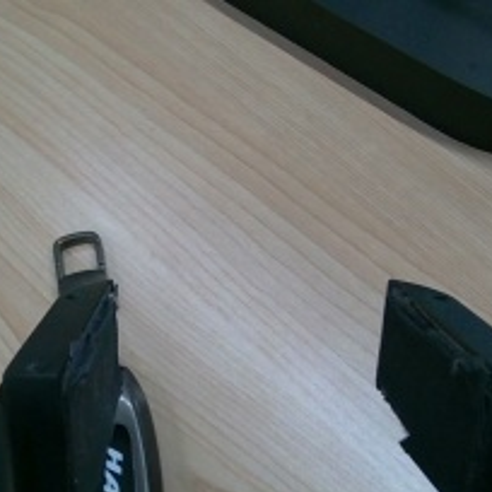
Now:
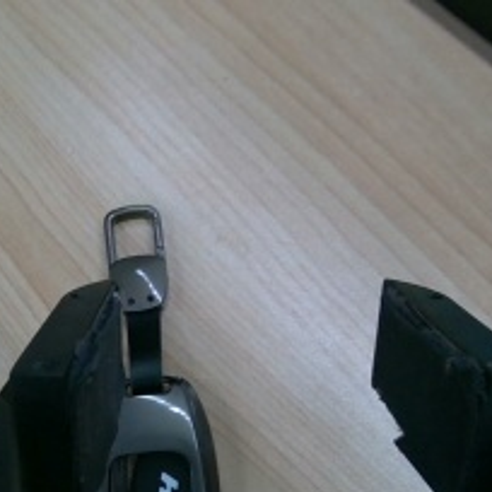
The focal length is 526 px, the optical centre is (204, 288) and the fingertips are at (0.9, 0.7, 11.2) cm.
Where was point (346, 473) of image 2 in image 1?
[273, 439]
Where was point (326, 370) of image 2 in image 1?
[251, 354]
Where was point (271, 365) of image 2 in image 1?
[202, 353]
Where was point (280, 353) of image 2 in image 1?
[210, 343]
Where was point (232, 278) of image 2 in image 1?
[165, 285]
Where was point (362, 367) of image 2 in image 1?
[282, 351]
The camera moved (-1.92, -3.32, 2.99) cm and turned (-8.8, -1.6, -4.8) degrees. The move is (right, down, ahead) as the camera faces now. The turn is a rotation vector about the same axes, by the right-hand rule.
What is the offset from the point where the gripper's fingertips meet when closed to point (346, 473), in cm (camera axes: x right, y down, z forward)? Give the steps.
Same point in image 1: (273, 439)
Lens distortion: small
Without the rotation = (273, 439) rotated by (8.8, 1.6, 4.8) degrees = (276, 361)
Disparity in y = 361 - 473 = -112 px
Pixels from centre = 361 - 288 = 73 px
Depth = (focal length · move down - pixels from centre · move ahead) / disparity = (526 · (-3.32) - 73 · 2.99) / (-112) = (-1746.32 - 218.27) / (-112) = -1964.59 / (-112) = 17.5 cm
Right of the camera = (x - centre x) · depth / focal length = (346 - 204) · 17.5 / 526 = 4.7 cm
Down from the camera = (y - centre y) · depth / focal length = (473 - 288) · 17.5 / 526 = 6.2 cm
Offset = (right, down, depth) - fingertips = (4.7, 6.2, 17.5) - (0.9, 0.7, 11.2) = (3.8, 5.5, 6.3) cm
Between the fingers? no
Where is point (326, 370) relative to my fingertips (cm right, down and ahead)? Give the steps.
Same point in image 1: (251, 354)
Lens distortion: small
Without the rotation = (251, 354) rotated by (8.8, 1.6, 4.8) degrees = (263, 277)
Disparity in y = 277 - 370 = -93 px
Pixels from centre = 277 - 288 = -11 px
Depth = (focal length · move down - pixels from centre · move ahead) / disparity = (526 · (-3.32) - (-11) · 2.99) / (-93) = (-1746.32 - (-32.89)) / (-93) = -1713.43 / (-93) = 18.4 cm
Right of the camera = (x - centre x) · depth / focal length = (326 - 204) · 18.4 / 526 = 4.3 cm
Down from the camera = (y - centre y) · depth / focal length = (370 - 288) · 18.4 / 526 = 2.9 cm
Offset = (right, down, depth) - fingertips = (4.3, 2.9, 18.4) - (0.9, 0.7, 11.2) = (3.4, 2.2, 7.2) cm
Between the fingers? no
